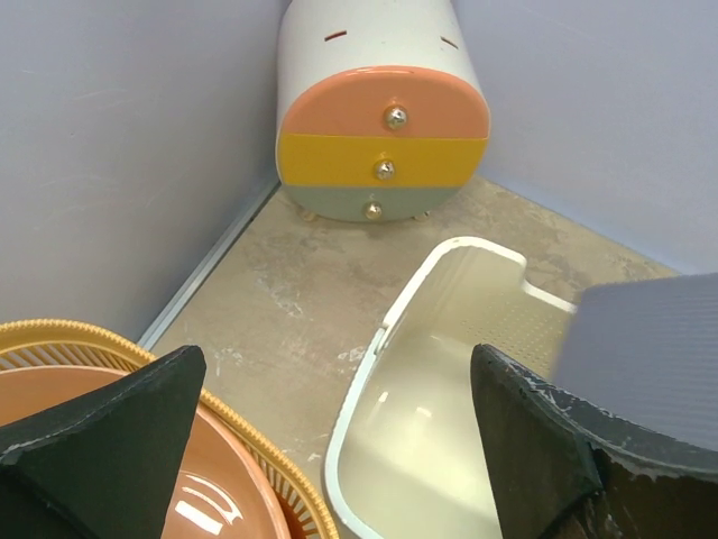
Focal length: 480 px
The forward distance from the fingertips along the tool axis to the basket @ (30, 343) is 2.3 in.
Lining my fingers up with the basket @ (30, 343) takes a sideways move of 6.5 in left.
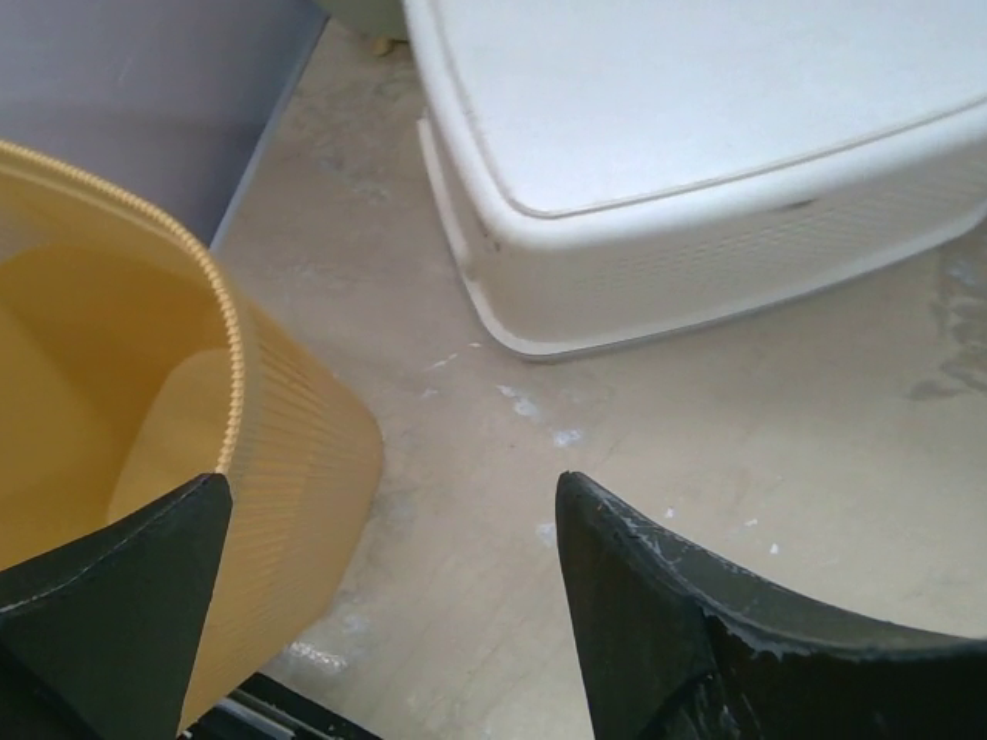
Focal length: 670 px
The forward distance from the fingertips along the tool axis to the basket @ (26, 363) is 7.7 in.
Lining my fingers up with the basket takes a sideways move of 9.4 in left.
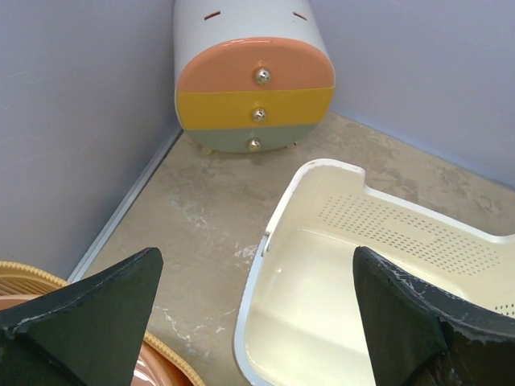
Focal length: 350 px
The forward distance from the fingertips along the tool axis to the basket @ (513, 273) is 5.3 in.
Lining my fingers up with the basket @ (513, 273) takes a sideways move of 12.2 in right.
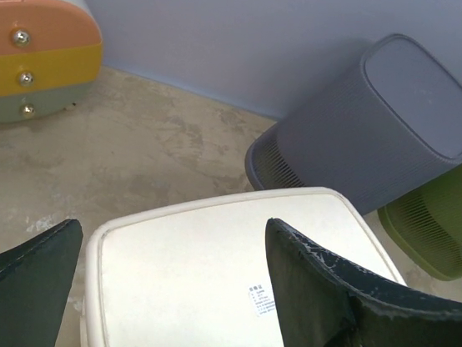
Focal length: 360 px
The forward distance from the fingertips along the tool axis to the grey ribbed plastic bin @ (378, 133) is 11.0 in.
Lining my fingers up with the grey ribbed plastic bin takes a sideways move of 10.3 in right.
